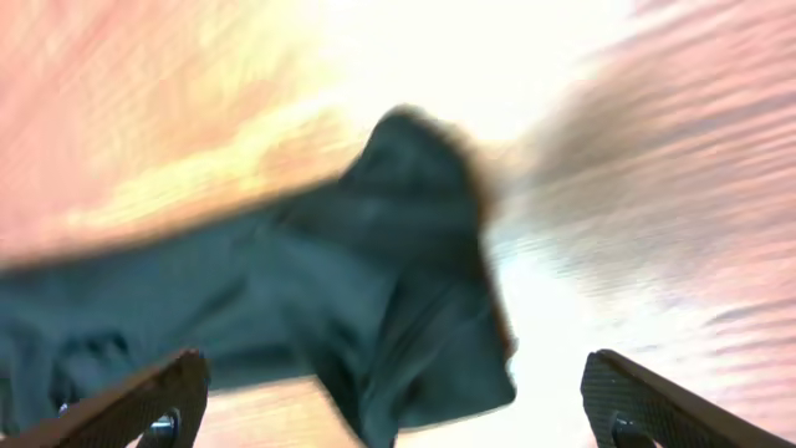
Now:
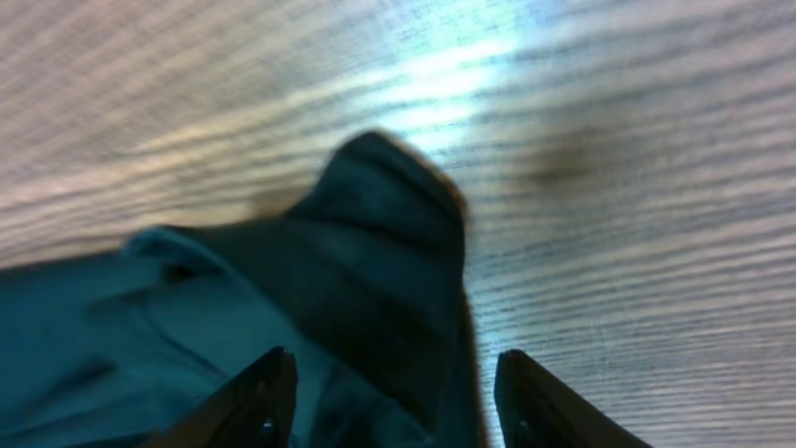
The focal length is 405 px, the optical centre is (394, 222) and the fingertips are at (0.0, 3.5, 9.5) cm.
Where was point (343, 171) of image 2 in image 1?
[379, 140]
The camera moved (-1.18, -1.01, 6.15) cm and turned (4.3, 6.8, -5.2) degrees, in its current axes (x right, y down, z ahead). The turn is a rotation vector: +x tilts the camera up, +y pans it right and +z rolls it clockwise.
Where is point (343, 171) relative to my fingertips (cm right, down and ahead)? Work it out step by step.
Same point in image 1: (379, 140)
Lens distortion: small
Without the rotation = (379, 140) rotated by (-4.3, -6.8, 5.2) degrees = (337, 167)
Disparity in x = 337 - 343 = -6 px, too small to triangulate
Estimated depth ~ 14.0 cm
Right of the camera = (x - centre x) * depth / focal length = (343 - 394) * 14.0 / 405 = -1.8 cm
Down from the camera = (y - centre y) * depth / focal length = (171 - 222) * 14.0 / 405 = -1.8 cm
From the fingertips = (right, down, depth) - fingertips = (-1.8, -1.8, 14.0) - (0.0, 3.5, 9.5) = (-1.8, -5.3, 4.5) cm
Would the fingertips close on that exact spot? no
